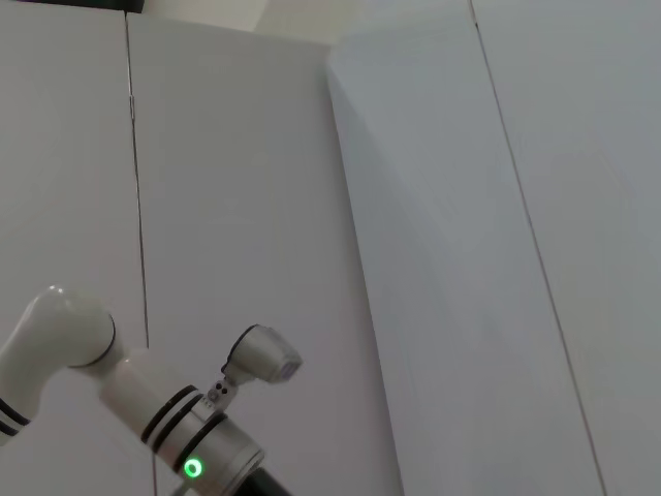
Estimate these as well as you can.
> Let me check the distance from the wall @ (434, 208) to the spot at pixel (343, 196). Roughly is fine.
Around 28 centimeters, point to point.
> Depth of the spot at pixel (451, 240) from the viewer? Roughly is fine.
Depth: 85 centimeters.
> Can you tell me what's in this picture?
A white robot arm with a small device mounted on it is at the lower left, with plain pale wall panels behind it.
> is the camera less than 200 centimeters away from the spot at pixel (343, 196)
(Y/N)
Y
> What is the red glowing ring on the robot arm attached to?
The glowing ring is green, not red, and it is on the arm's pale cylindrical section near the black bands.
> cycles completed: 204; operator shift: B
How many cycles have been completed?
204 cycles have been completed.
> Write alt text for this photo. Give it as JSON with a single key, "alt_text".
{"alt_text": "A white robot arm with black bands reaching in at the lower left, in front of plain pale panels with thin seams."}
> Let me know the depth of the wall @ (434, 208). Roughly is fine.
89 centimeters.
